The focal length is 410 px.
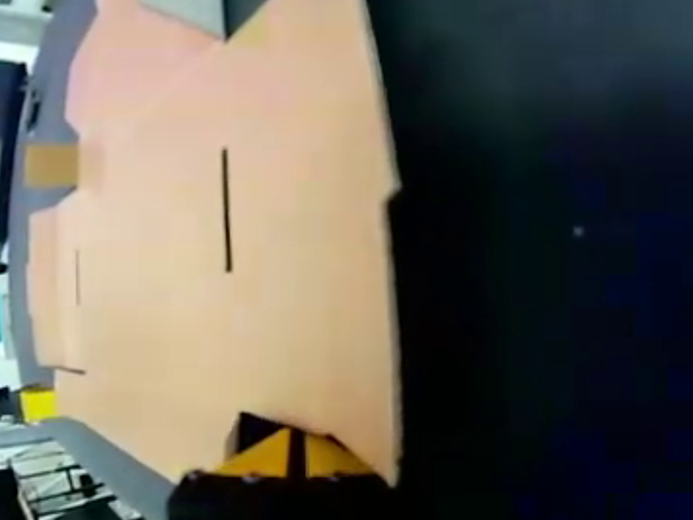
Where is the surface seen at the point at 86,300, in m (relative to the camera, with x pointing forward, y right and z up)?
(0.230, -0.171, -0.026)

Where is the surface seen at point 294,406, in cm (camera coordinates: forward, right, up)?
(10.9, -1.4, -4.1)

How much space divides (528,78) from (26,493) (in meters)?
1.890

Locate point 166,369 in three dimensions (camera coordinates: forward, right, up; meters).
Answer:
(0.155, -0.075, -0.046)

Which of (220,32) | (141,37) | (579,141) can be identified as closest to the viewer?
(579,141)

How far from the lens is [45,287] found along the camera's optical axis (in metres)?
0.268

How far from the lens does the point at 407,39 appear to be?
0.309 feet

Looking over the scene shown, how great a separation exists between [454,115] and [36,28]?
3.911 m

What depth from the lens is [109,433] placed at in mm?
205

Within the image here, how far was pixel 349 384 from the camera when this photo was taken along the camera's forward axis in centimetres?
9.9

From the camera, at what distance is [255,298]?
121 mm

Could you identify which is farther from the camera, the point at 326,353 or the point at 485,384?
the point at 326,353

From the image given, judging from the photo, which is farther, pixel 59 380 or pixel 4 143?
pixel 4 143

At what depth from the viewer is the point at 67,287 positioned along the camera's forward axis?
26.1 cm

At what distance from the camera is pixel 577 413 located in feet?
0.226

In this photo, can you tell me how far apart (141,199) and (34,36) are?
374.3 centimetres

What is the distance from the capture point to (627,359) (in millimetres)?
63

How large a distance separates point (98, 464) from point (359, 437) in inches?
10.45

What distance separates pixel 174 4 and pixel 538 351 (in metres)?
0.158

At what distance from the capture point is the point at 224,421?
0.129 meters

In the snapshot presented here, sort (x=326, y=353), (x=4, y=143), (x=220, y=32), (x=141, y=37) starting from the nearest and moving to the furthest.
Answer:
(x=326, y=353) < (x=220, y=32) < (x=141, y=37) < (x=4, y=143)

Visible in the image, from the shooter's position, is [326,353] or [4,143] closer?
[326,353]

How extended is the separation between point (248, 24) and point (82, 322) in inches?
8.80
